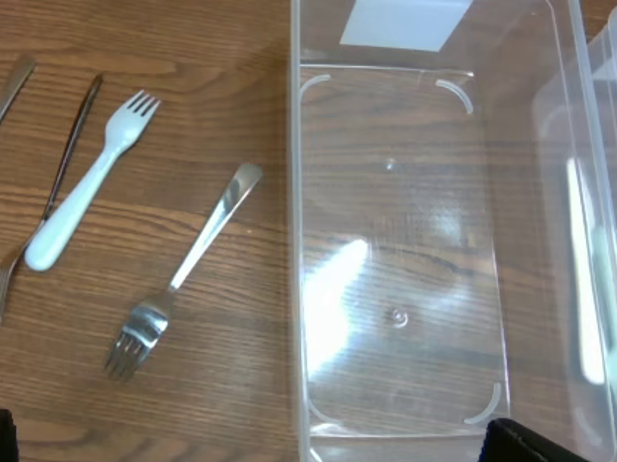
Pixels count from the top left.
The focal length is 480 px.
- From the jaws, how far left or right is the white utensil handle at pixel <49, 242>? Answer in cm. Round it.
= left 14
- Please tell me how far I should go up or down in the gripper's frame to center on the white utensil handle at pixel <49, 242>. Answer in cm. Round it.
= down 6
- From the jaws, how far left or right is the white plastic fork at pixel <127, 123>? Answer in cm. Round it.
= left 9
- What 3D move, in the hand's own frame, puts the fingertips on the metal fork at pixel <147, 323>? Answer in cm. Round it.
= left 7, down 11 and forward 21
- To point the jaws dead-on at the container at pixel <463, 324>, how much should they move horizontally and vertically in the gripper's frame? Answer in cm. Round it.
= right 16 and down 12
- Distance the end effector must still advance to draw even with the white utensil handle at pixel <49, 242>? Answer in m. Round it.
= 0.24
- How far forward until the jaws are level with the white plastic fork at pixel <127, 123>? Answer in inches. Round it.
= 12
